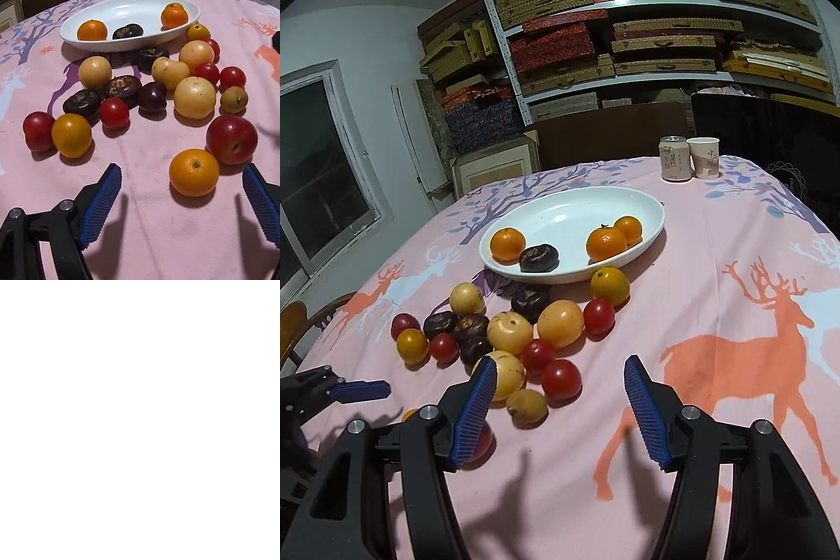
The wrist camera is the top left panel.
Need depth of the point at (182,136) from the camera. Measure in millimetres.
172 millimetres
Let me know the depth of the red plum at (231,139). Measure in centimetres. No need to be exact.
13 centimetres
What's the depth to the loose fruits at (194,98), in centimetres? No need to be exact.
16 centimetres
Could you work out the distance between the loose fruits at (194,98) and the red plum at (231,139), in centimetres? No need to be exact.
5 centimetres
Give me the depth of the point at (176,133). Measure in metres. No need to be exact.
0.18 metres
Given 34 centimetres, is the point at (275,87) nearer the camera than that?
yes
